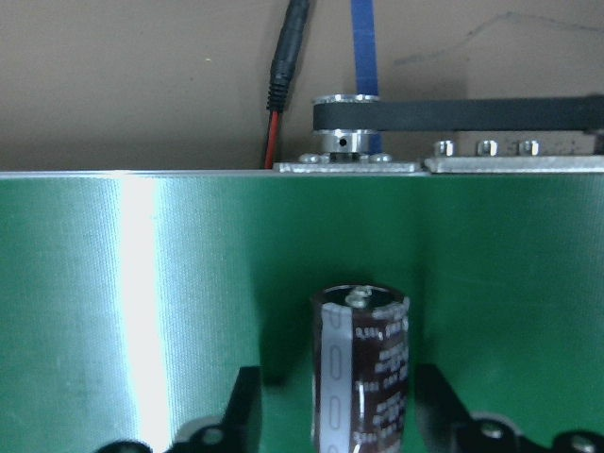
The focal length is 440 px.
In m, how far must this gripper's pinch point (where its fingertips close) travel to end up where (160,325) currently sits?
0.07

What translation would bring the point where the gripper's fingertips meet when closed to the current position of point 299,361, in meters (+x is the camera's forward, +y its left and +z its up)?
(0.000, 0.014, 0.009)

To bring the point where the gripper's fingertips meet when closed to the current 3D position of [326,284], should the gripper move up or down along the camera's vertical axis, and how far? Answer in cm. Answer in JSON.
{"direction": "up", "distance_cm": 3.8}

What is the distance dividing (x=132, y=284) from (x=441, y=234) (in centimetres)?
11.1

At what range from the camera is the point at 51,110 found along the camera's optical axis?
0.703ft

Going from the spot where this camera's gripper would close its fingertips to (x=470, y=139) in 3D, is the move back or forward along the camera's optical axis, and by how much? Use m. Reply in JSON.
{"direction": "forward", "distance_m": 0.049}

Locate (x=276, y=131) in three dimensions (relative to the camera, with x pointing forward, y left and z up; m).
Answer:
(0.210, 0.015, 0.044)

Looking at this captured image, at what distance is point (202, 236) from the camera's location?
15.3 centimetres

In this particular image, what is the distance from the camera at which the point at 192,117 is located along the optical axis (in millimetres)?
212

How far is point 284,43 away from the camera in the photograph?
0.20m

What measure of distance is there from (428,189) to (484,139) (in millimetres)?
82

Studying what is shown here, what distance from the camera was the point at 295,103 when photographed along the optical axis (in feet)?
0.68

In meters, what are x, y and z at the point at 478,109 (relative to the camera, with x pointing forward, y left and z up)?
(0.150, -0.059, 0.040)

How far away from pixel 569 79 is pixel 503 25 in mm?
41

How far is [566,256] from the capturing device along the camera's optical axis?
14.9 cm

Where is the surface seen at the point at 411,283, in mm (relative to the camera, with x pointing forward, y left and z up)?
(153, -37, -21)

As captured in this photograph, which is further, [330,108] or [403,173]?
[330,108]

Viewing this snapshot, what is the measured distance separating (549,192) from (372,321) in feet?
0.24

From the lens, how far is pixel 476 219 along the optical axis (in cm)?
14.8

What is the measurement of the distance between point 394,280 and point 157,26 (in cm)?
16.1

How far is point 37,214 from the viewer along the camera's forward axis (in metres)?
0.15

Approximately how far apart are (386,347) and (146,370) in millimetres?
91

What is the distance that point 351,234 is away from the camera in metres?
0.15
